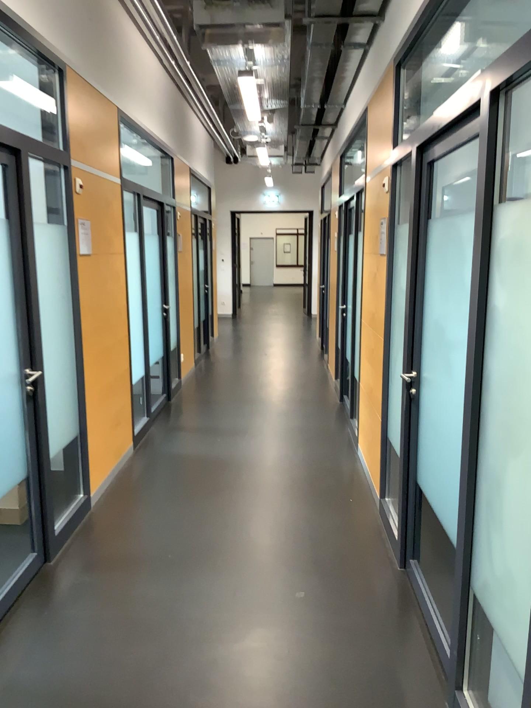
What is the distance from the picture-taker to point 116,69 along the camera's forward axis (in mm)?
4227

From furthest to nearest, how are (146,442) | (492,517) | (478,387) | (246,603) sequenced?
1. (146,442)
2. (246,603)
3. (478,387)
4. (492,517)

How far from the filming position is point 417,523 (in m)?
2.93

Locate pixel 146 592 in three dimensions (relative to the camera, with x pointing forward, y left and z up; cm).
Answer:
(276, 55, -115)

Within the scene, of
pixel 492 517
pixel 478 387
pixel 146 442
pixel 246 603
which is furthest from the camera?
pixel 146 442

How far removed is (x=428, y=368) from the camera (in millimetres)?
2619

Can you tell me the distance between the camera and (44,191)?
3182 mm

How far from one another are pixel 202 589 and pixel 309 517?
0.94 meters

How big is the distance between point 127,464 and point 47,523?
1.27m

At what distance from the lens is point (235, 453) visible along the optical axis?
4582 millimetres

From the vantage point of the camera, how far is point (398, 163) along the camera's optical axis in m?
3.22

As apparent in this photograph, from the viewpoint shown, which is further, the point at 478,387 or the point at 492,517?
the point at 478,387

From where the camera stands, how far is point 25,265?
277 centimetres

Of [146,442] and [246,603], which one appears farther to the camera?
[146,442]

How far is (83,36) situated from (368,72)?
1910mm

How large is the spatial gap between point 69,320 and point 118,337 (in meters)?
0.85

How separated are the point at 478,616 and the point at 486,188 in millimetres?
1312

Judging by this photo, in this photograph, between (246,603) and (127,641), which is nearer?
(127,641)

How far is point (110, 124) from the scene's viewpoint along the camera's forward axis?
4.10 metres

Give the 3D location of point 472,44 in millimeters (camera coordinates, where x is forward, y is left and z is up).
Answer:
(3541, -1252, 1812)

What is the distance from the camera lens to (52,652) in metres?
2.36

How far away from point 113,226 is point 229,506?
2.06 meters

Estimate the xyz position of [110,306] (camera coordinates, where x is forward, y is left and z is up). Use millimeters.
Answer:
(4105, 1070, 273)
